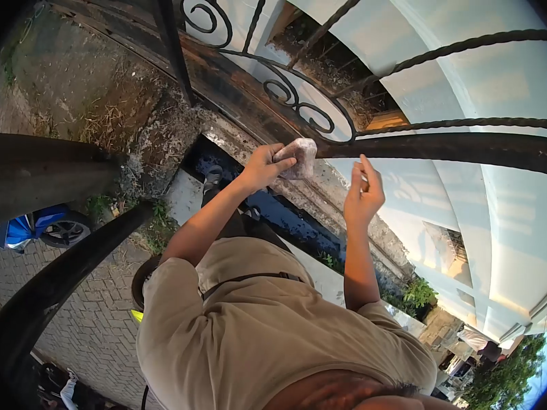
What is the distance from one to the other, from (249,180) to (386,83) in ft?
1.284

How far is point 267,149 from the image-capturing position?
1.324ft

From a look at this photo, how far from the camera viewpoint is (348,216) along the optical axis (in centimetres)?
37.1

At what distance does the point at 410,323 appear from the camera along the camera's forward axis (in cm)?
251.7

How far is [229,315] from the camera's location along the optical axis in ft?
0.808

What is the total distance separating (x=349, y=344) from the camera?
0.214 meters

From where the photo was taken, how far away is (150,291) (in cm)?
27.2

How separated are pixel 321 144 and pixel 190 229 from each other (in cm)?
46.2

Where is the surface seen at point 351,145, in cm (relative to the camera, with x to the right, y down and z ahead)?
(20.0, -15.4, 50.0)

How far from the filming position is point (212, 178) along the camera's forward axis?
1.312 metres

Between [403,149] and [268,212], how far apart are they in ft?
5.682

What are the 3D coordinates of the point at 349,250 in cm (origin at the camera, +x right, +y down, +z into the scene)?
(15.6, 9.4, 40.3)

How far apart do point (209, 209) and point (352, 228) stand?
0.897 ft

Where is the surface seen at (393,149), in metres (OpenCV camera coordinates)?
(0.236, -0.110, 0.355)

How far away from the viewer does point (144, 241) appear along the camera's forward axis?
1265 mm

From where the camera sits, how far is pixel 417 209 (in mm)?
935
